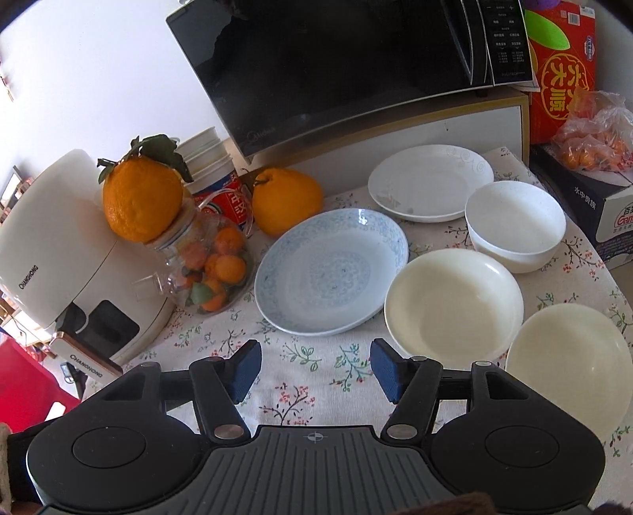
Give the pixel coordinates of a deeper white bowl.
[514, 226]
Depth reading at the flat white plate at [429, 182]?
Around 15.5in
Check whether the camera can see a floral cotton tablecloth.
Yes
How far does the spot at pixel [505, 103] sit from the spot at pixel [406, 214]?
Around 11.2in
